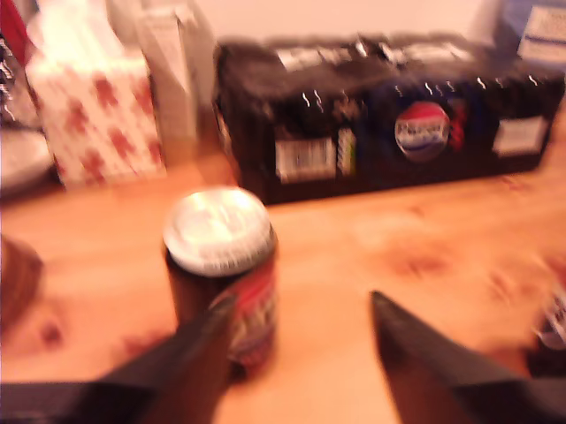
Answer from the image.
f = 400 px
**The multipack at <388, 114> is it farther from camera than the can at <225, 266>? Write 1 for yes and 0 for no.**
1

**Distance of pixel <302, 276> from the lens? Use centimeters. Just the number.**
34.8

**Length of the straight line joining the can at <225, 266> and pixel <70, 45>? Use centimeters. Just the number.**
35.4

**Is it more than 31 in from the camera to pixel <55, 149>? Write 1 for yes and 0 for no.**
0

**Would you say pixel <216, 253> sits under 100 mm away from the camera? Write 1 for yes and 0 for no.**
0

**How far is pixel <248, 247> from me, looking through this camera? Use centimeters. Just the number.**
21.2

